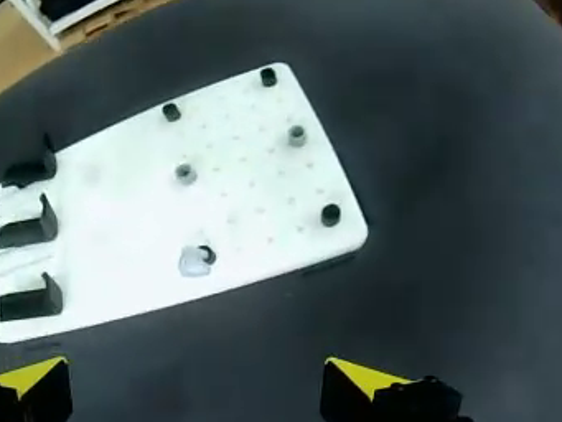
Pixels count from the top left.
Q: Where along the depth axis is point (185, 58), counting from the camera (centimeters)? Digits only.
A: 29.2
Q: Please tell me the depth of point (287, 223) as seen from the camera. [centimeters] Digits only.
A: 21.5
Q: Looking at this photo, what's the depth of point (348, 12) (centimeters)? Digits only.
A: 29.6
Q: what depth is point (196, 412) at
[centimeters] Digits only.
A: 17.9
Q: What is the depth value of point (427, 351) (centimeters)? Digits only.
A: 18.1
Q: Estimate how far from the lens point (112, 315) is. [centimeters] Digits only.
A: 20.2
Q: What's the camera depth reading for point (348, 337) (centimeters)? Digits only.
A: 19.0
